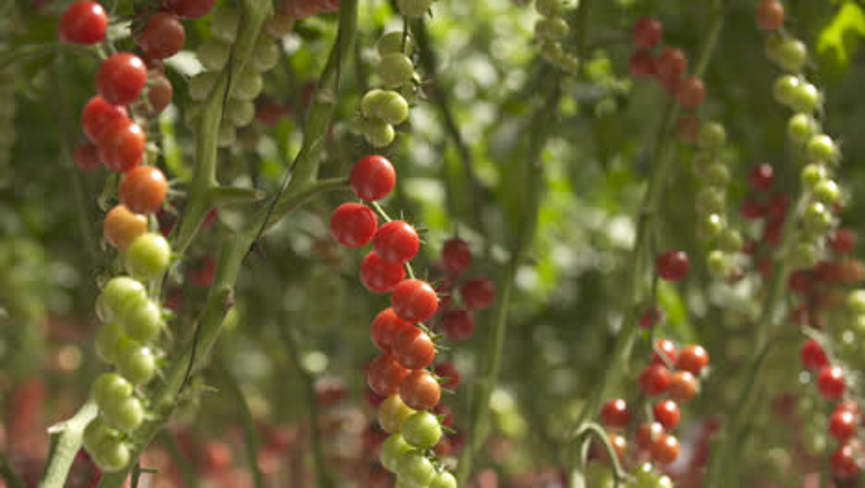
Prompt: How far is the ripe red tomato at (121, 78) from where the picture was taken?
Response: 75.7 centimetres.

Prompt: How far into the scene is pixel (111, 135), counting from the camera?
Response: 75.9 centimetres.

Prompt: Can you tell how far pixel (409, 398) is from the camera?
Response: 80.8 centimetres.

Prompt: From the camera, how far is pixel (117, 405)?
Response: 73.7 centimetres.

